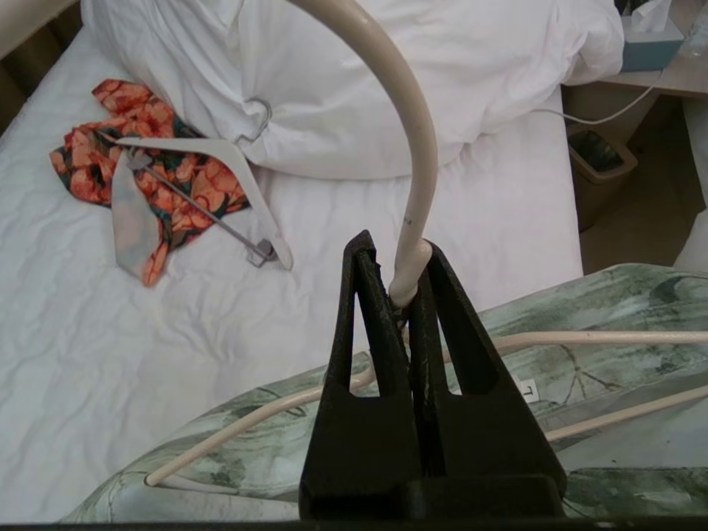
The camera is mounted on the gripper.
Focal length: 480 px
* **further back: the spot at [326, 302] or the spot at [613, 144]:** The spot at [613, 144].
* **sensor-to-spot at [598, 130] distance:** 1.388 m.
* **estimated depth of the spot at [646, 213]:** 1.528 m.
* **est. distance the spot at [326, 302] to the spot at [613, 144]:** 1.105 m.
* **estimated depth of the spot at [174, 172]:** 0.904 m.
